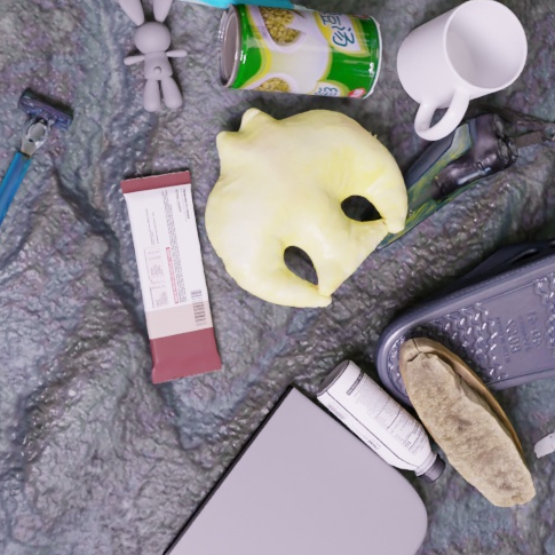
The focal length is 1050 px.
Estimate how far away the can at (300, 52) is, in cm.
83.2
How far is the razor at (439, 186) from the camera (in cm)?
86.6
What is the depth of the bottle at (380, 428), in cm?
83.8
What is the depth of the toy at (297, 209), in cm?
82.3
